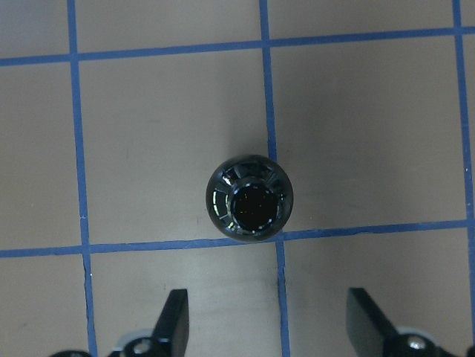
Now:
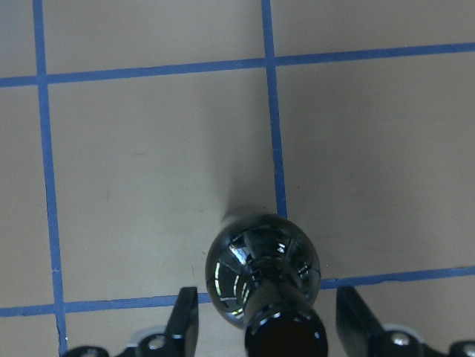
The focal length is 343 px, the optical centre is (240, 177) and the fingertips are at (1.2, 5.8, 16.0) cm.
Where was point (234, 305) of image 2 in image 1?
[229, 219]
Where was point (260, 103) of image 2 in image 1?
[256, 78]
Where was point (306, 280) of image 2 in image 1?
[281, 204]
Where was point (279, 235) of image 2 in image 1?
[264, 169]
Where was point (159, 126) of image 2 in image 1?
[171, 98]
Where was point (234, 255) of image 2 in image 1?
[226, 182]
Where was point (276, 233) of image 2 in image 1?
[261, 167]
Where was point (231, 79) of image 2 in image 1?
[232, 58]
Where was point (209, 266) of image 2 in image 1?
[208, 196]
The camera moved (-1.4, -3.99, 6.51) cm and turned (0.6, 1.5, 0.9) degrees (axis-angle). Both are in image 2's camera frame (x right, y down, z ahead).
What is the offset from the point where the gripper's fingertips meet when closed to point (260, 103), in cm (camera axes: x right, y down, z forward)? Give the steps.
In image 1: (256, 78)
Lens distortion: small
With the camera's turn undone = (256, 78) rotated by (-0.6, -1.5, -0.9) degrees = (245, 82)
Parallax in y = 82 − 103 = -21 px
Pixels from centre = 82 − 177 = -95 px
Depth = (focal length × move down − pixels from centre × move ahead) ÷ parallax = (343 × (-3.99) − (-95) × 6.51) ÷ (-21) = (-1368.57 − (-618.45)) ÷ (-21) = -750.12 ÷ (-21) = 35.7 cm
Right of the camera = (x − centre x) × depth ÷ focal length = (260 − 240) × 35.7 ÷ 343 = 2.1 cm
Down from the camera = (y − centre y) × depth ÷ focal length = (103 − 177) × 35.7 ÷ 343 = -7.7 cm
From the fingertips = (right, down, depth) − fingertips = (2.1, -7.7, 35.7) − (1.2, 5.8, 16.0) = (0.9, -13.5, 19.7) cm
Between the fingers? no
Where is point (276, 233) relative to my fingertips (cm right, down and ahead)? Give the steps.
In image 1: (261, 167)
Lens distortion: small
With the camera's turn undone = (261, 167) rotated by (-0.6, -1.5, -0.9) degrees = (252, 170)
Parallax in y = 170 − 233 = -63 px
Pixels from centre = 170 − 177 = -7 px
Depth = (focal length × move down − pixels from centre × move ahead) ÷ parallax = (343 × (-3.99) − (-7) × 6.51) ÷ (-63) = (-1368.57 − (-45.57)) ÷ (-63) = -1323 ÷ (-63) = 21.0 cm
Right of the camera = (x − centre x) × depth ÷ focal length = (276 − 240) × 21.0 ÷ 343 = 2.2 cm
Down from the camera = (y − centre y) × depth ÷ focal length = (233 − 177) × 21.0 ÷ 343 = 3.4 cm
From the fingertips = (right, down, depth) − fingertips = (2.2, 3.4, 21.0) − (1.2, 5.8, 16.0) = (1.0, -2.4, 5.0) cm
Between the fingers? no
